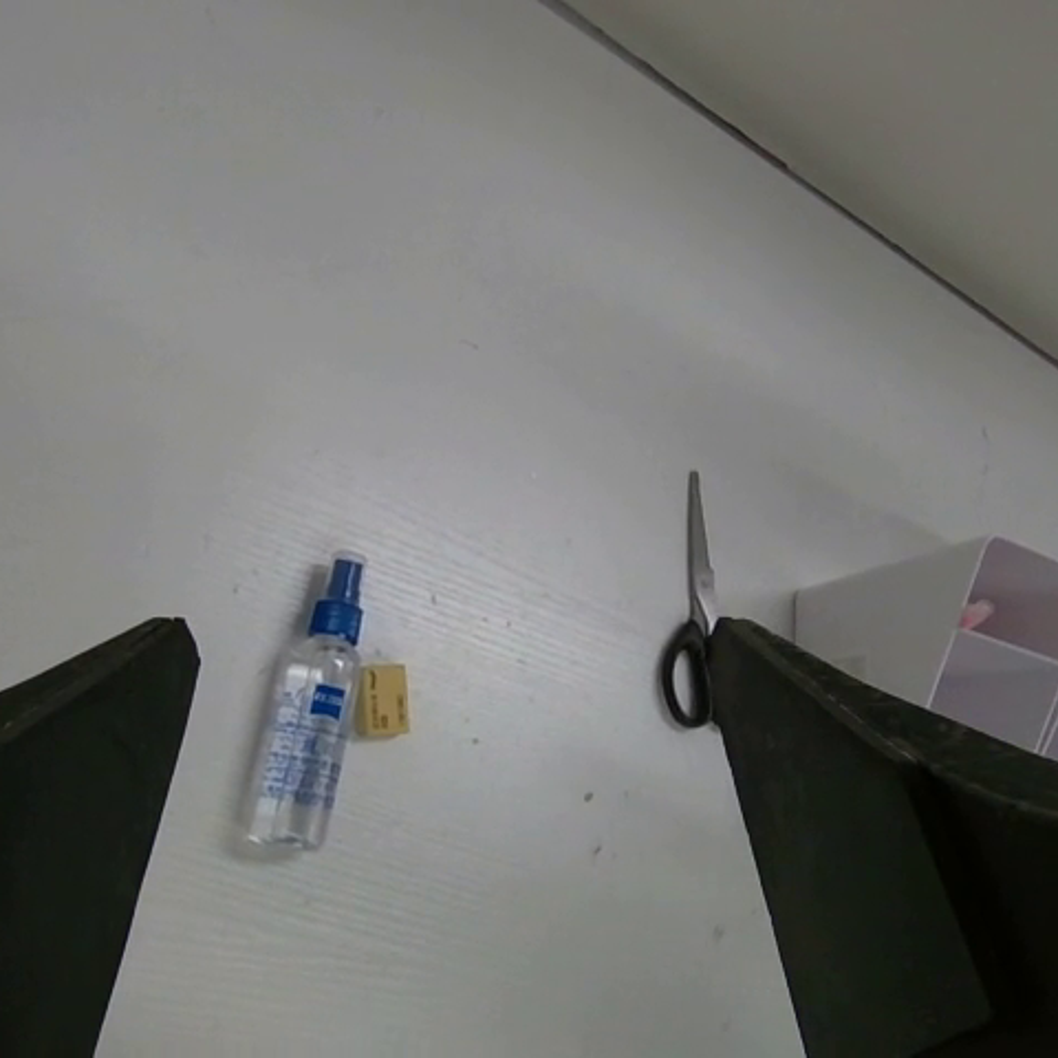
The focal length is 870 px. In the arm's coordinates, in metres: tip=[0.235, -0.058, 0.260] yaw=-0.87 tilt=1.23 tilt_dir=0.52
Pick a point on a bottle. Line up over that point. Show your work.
Bottle: at (314, 695)
Going straight down, the gripper lands at: (212, 736)
Gap right in the picture ≈ 0.036 m
Gap up in the picture ≈ 0.017 m
Picture right, in the arm's axes = (cos(yaw), sin(yaw)) = (cos(-0.87), sin(-0.87)) = (0.645, -0.764)
Picture up, in the arm's axes = (-sin(yaw), cos(yaw)) = (0.764, 0.645)
Move = gap right * picture right + gap up * picture up = 0.036 * (0.645, -0.764) + 0.017 * (0.764, 0.645) = (0.036, -0.017) m
Target = tip + move = (0.235, -0.058) + (0.036, -0.017) = (0.271, -0.075) m
Distance to move = sqrt(0.036^2 + (-0.017)^2) = 0.040 m
Lined up before the move (within 0.02 m)? 0.040 >= 0.02, so no
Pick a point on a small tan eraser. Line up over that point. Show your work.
Small tan eraser: at (382, 715)
Going straight down, the gripper lands at: (212, 736)
Gap right in the picture ≈ 0.074 m
Gap up in the picture ≈ 0.011 m
Picture right, in the arm's axes = (cos(yaw), sin(yaw)) = (cos(-0.87), sin(-0.87)) = (0.645, -0.764)
Picture up, in the arm's axes = (-sin(yaw), cos(yaw)) = (0.764, 0.645)
Move = gap right * picture right + gap up * picture up = 0.074 * (0.645, -0.764) + 0.011 * (0.764, 0.645) = (0.056, -0.049) m
Target = tip + move = (0.235, -0.058) + (0.056, -0.049) = (0.291, -0.107) m
Distance to move = sqrt(0.056^2 + (-0.049)^2) = 0.074 m
Lined up before the move (within 0.02 m)? 0.074 >= 0.02, so no
